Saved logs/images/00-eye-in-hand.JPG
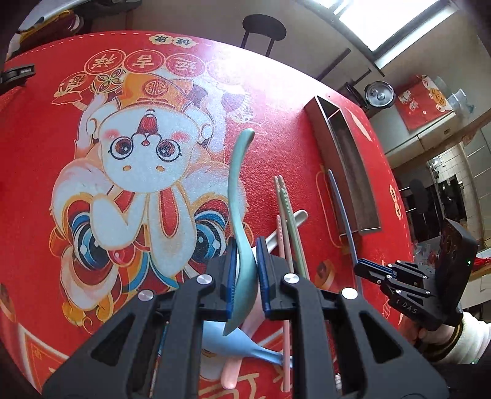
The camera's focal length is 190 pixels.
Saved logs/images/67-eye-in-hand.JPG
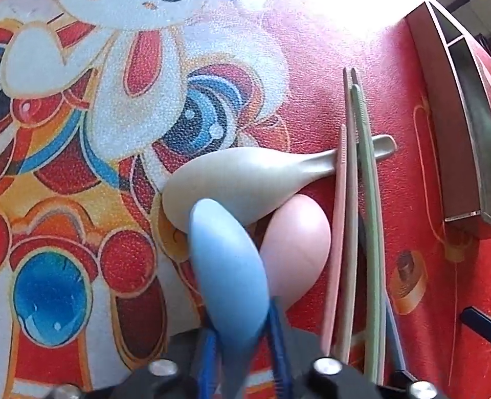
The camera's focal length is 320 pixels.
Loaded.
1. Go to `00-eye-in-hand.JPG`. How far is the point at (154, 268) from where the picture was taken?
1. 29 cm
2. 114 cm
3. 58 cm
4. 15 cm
4. 15 cm
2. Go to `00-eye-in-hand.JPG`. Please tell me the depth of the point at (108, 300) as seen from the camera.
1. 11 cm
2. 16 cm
1. 11 cm
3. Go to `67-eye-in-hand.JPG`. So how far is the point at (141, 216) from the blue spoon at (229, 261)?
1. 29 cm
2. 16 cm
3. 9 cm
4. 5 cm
4. 5 cm
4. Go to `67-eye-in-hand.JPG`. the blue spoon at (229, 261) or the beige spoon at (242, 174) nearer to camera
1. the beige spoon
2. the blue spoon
2. the blue spoon
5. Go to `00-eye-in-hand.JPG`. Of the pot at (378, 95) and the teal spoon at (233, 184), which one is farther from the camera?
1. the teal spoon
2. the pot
2. the pot
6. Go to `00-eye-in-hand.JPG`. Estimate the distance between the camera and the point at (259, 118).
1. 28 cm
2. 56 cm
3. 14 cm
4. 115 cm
1. 28 cm
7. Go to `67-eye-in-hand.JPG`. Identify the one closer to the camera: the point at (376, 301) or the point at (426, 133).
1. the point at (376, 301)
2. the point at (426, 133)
1. the point at (376, 301)
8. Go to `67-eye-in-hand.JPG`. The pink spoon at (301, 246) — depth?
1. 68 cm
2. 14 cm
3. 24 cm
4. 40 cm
2. 14 cm
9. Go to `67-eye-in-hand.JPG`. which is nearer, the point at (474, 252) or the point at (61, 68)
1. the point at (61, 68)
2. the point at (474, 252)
1. the point at (61, 68)
